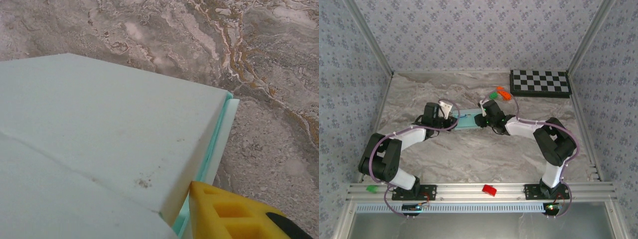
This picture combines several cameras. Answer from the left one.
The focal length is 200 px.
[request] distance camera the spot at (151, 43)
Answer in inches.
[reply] Approximately 8.1 in.
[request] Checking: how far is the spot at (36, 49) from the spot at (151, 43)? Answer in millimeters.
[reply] Approximately 156 mm.
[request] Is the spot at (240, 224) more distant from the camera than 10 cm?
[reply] No.
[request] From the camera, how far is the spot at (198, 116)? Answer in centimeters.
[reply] Approximately 10.2 cm.
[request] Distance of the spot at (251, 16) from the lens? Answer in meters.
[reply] Approximately 0.187 m.
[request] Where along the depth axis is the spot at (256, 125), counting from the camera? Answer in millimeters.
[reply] Approximately 153 mm.
